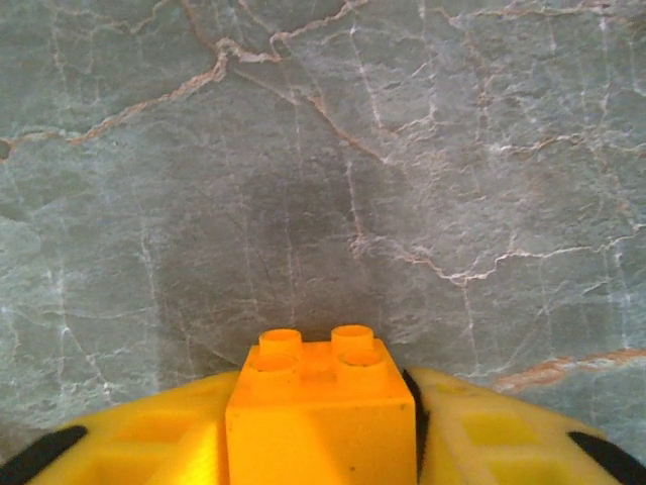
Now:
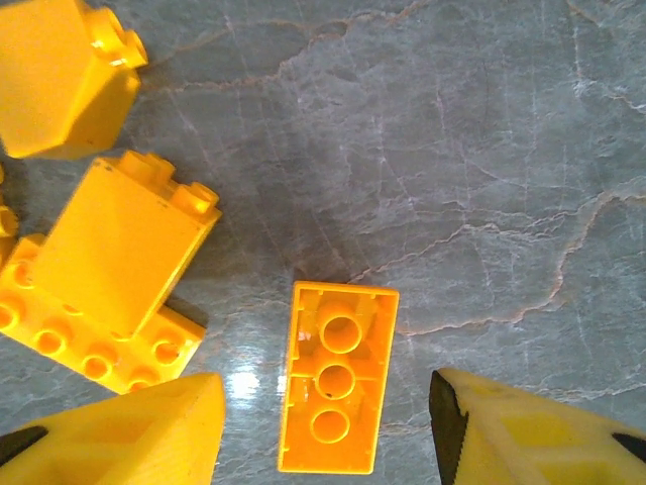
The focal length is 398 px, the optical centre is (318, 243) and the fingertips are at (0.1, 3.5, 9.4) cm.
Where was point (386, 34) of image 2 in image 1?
[66, 160]
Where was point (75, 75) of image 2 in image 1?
out of view
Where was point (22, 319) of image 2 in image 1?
out of view
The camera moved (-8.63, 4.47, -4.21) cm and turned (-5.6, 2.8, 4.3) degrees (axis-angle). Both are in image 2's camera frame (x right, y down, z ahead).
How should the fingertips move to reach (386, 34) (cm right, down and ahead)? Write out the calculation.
Match in image 1: (66, 160)
Lens distortion: small
With the camera's turn undone = (66, 160) rotated by (5.6, -2.8, -4.3) degrees = (24, 136)
Parallax in x = 24 − 386 = -362 px
Pixels from centre = 24 − 318 = -294 px
Depth = (focal length × move right − pixels from centre × move ahead) ÷ parallax = (398 × (-8.63) − (-294) × (-4.21)) ÷ (-362) = (-3434.74 − 1237.74) ÷ (-362) = -4672.48 ÷ (-362) = 12.9 cm
Right of the camera = (x − centre x) × depth ÷ focal length = (386 − 318) × 12.9 ÷ 398 = 2.2 cm
Down from the camera = (y − centre y) × depth ÷ focal length = (34 − 243) × 12.9 ÷ 398 = -6.8 cm
Offset = (right, down, depth) − fingertips = (2.2, -6.8, 12.9) − (0.1, 3.5, 9.4) = (2.1, -10.3, 3.5) cm
Between the fingers? no
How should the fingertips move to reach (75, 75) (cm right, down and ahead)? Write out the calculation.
Match in image 1: out of view, so can't triangulate
Depth by eye ≈ 9.5 cm
Right of the camera = (x − centre x) × depth ÷ focal length = (75 − 318) × 9.5 ÷ 398 = -5.8 cm
Down from the camera = (y − centre y) × depth ÷ focal length = (75 − 243) × 9.5 ÷ 398 = -4.0 cm
Offset = (right, down, depth) − fingertips = (-5.8, -4.0, 9.5) − (0.1, 3.5, 9.4) = (-5.9, -7.5, 0.1) cm
Between the fingers? no
